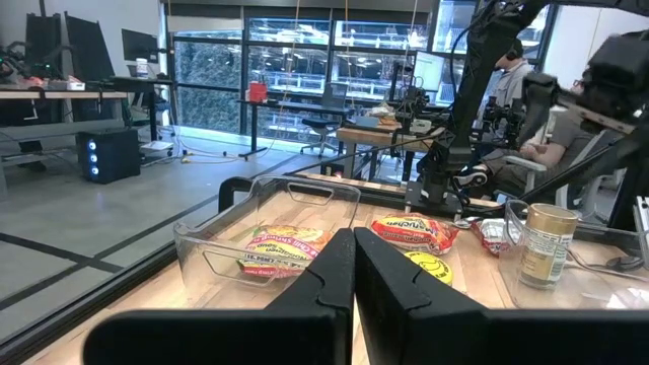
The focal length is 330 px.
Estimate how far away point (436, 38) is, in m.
4.301
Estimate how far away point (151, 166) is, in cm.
393.7
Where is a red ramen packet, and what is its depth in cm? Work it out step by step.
Position in the image: (411, 231)
Endpoints: (376, 220), (451, 245)
Apparent size = sqrt((451 - 376)^2 + (245 - 220)^2) = 79 px
Physical size: about 13.1 cm
Depth = focal length * physical size / apparent size = 330 * 13.1 / 79 = 54.7 cm
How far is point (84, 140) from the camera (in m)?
3.132
